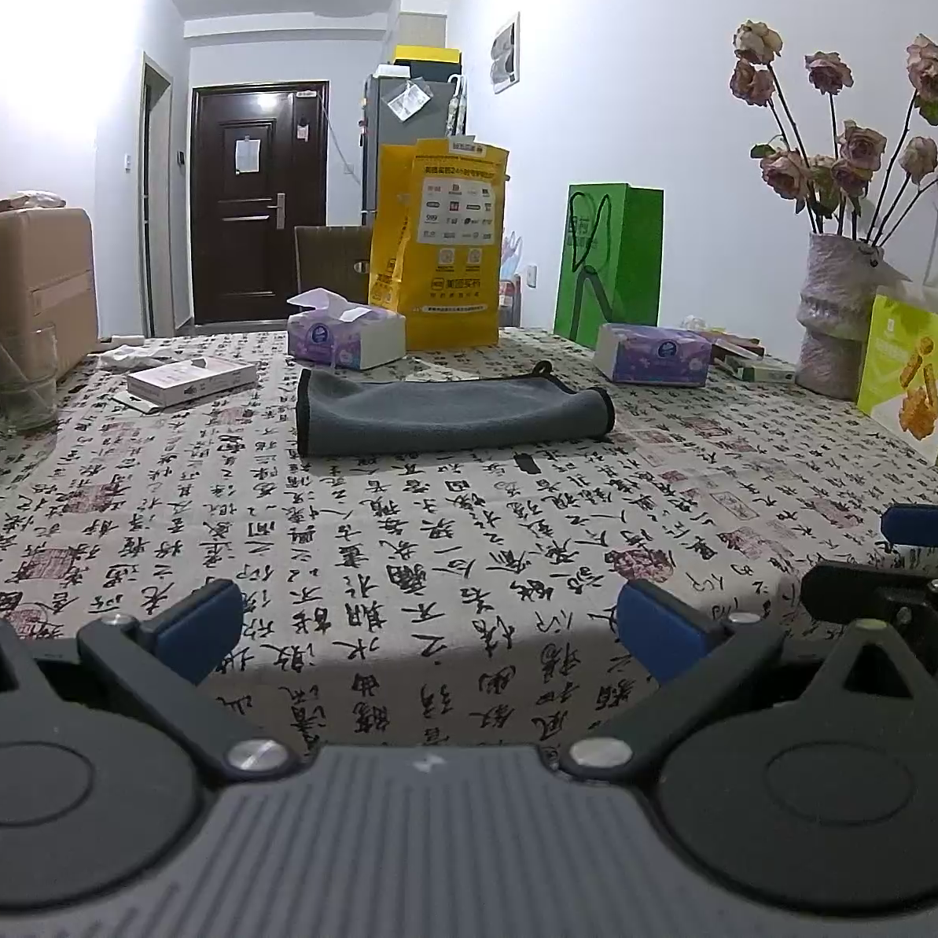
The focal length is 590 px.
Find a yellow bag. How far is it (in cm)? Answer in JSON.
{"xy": [441, 190], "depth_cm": 74.7}
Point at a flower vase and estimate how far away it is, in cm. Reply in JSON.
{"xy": [843, 269], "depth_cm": 65.8}
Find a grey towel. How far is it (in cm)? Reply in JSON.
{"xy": [340, 414], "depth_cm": 49.0}
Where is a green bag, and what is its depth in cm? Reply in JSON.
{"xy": [612, 251], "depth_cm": 83.5}
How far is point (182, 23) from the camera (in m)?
3.49
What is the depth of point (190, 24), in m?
3.60
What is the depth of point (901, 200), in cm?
59.5
